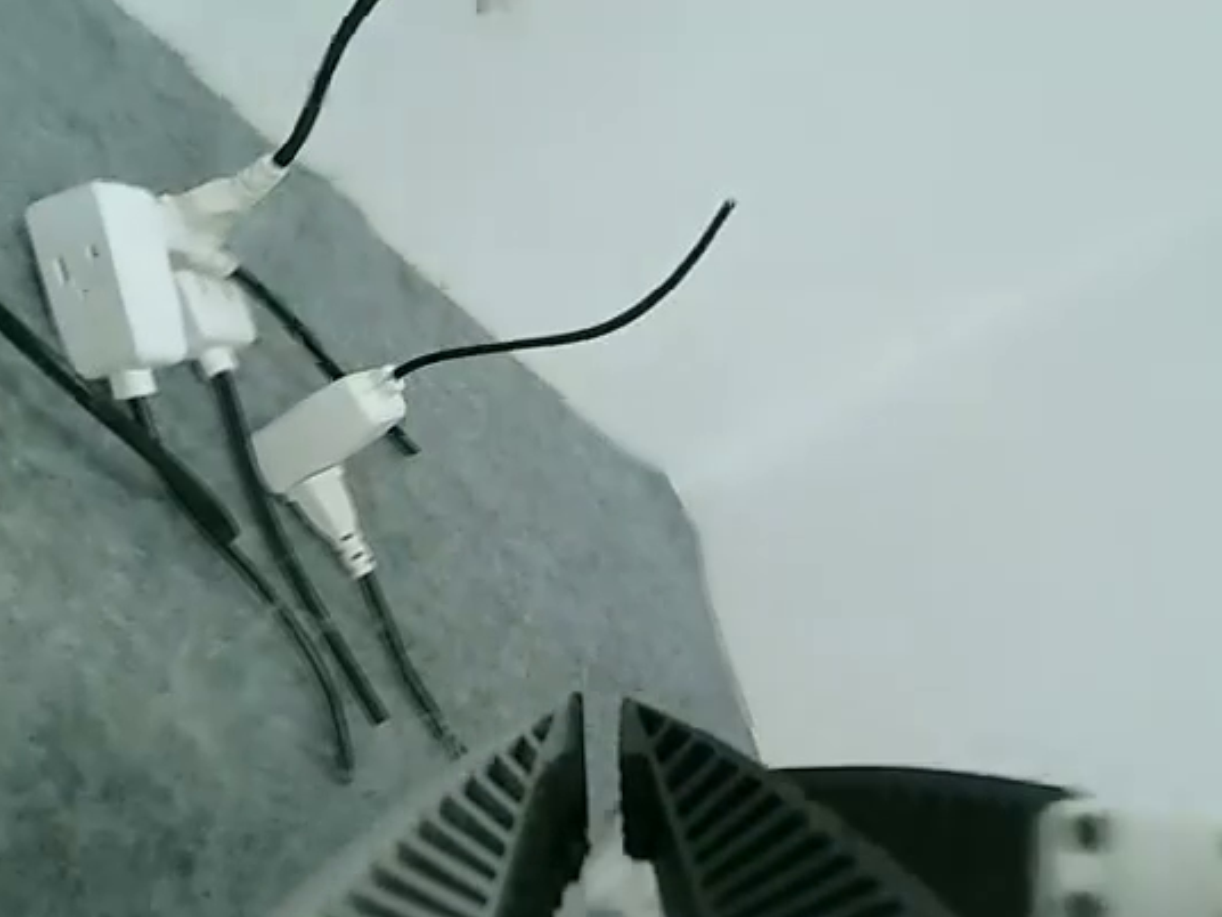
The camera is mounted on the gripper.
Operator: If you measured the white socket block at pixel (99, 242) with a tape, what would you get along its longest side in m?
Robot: Judging from the image, the white socket block at pixel (99, 242) is about 0.049 meters long.
